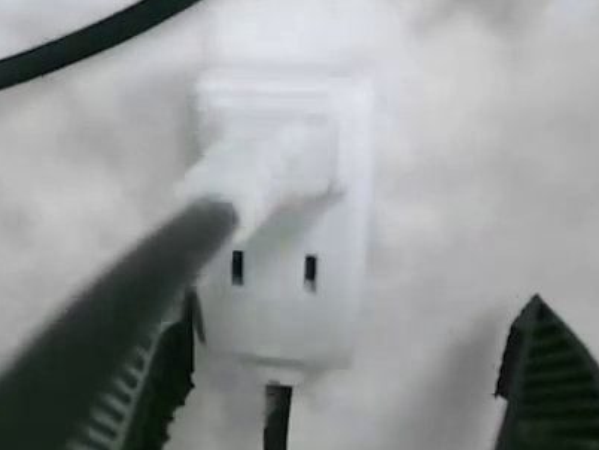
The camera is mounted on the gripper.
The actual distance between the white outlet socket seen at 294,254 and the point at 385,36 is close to 1.6 inches.
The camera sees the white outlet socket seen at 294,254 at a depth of 4.5 inches.
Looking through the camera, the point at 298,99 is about 4.2 inches away.
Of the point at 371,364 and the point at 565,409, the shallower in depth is the point at 565,409.
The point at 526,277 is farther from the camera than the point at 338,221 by 0.9 inches.
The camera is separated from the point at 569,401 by 4.0 inches.
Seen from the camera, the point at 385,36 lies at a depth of 4.7 inches.
